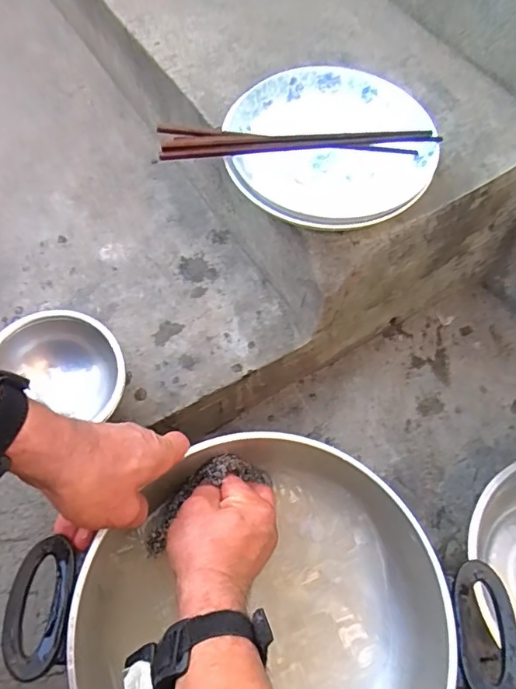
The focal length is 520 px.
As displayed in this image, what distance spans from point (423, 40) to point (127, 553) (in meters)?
0.672

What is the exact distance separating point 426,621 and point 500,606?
0.078 m

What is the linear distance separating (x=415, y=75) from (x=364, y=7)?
0.469 ft

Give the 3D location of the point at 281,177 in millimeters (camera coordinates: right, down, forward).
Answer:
(23, -165, 509)

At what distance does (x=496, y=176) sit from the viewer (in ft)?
1.767

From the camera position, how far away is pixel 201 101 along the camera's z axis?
0.582 metres

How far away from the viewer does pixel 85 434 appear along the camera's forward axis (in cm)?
35.8

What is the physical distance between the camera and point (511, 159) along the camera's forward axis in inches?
21.59

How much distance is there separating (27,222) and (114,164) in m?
0.156

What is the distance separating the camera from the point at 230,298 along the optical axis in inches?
24.95

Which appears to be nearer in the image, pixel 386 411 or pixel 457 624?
pixel 457 624

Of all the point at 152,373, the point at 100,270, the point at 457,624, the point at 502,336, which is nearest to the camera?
the point at 457,624

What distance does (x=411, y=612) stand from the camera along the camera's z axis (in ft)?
1.545

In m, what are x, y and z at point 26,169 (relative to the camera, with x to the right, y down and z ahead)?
(-0.333, -0.250, 0.739)

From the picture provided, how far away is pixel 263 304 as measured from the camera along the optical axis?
627mm

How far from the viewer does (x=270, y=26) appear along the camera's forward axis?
646mm

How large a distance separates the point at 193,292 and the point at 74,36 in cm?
52.7

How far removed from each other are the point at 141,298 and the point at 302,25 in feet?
1.299

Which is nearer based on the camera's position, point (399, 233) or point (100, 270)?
point (399, 233)

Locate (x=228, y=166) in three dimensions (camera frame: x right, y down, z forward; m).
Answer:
(-0.027, -0.164, 0.473)

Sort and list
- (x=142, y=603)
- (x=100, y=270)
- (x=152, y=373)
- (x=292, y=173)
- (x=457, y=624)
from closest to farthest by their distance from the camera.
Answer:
1. (x=457, y=624)
2. (x=142, y=603)
3. (x=292, y=173)
4. (x=152, y=373)
5. (x=100, y=270)

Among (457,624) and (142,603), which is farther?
(142,603)

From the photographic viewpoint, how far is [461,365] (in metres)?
0.722
